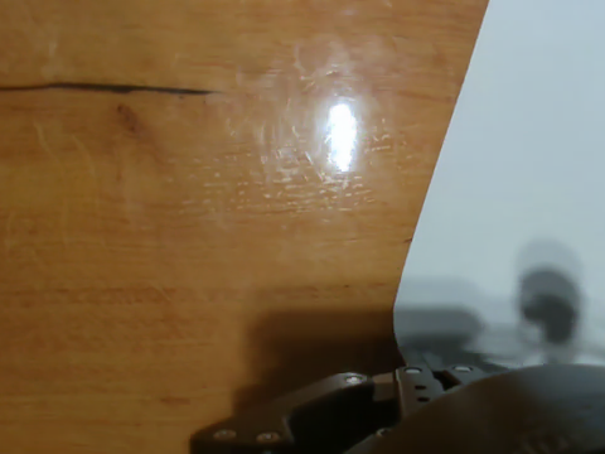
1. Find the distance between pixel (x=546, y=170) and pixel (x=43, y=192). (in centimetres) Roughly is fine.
about 21 centimetres
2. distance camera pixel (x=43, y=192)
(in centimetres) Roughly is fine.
about 24 centimetres
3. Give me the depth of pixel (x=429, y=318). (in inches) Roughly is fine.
about 9 inches
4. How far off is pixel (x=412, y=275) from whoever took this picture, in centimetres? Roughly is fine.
about 24 centimetres
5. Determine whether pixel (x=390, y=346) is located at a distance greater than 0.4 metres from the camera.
no
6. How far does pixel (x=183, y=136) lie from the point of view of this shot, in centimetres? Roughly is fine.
about 24 centimetres
